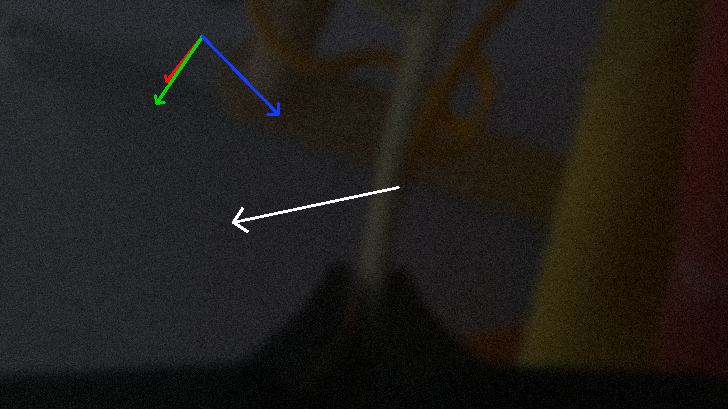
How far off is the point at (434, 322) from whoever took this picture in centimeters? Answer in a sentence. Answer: The depth is 9.7 cm.
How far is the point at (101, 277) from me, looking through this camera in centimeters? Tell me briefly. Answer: Approximately 77.4 cm.
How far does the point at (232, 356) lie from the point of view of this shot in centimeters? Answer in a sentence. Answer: That's 81.2 cm.
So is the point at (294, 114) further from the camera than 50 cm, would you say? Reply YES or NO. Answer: NO
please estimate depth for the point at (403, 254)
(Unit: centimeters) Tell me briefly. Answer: 93.7 cm, roughly.
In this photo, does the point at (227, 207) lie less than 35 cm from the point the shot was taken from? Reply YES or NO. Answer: NO
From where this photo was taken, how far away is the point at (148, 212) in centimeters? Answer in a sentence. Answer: That's 81.4 cm.
